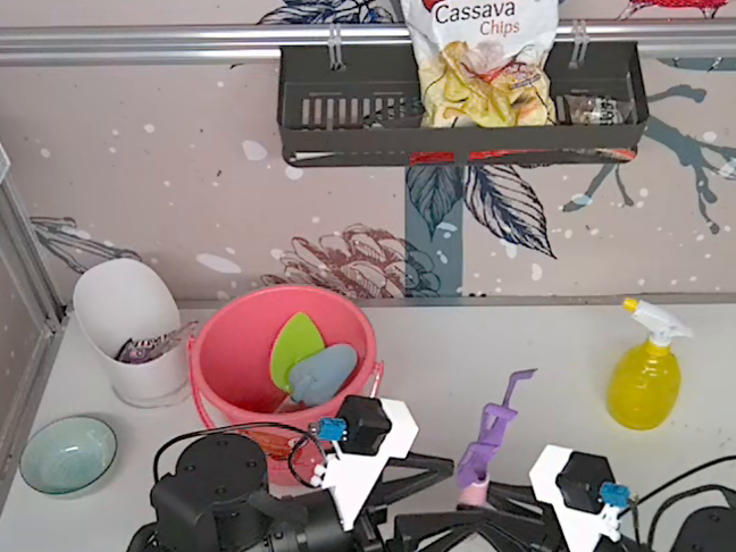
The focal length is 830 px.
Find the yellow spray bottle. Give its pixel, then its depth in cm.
(646, 377), 102.1 cm
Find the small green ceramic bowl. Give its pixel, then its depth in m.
(58, 453), 1.029 m
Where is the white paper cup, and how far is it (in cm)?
(127, 310), 105.0 cm
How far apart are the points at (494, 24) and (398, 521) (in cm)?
54.8
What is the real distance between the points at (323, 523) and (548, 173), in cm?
72.9
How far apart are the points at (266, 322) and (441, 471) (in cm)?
44.4
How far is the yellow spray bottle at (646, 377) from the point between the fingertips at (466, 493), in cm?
46.8
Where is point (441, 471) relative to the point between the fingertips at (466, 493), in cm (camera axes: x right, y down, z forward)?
-1.9, -1.5, 1.7
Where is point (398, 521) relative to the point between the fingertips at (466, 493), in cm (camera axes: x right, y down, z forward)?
-5.2, 1.0, -6.6
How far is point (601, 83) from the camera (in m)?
0.951
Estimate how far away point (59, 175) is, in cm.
111.2
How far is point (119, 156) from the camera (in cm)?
109.6
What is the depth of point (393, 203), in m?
1.167
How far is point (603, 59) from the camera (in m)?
0.941
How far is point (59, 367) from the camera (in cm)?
119.8
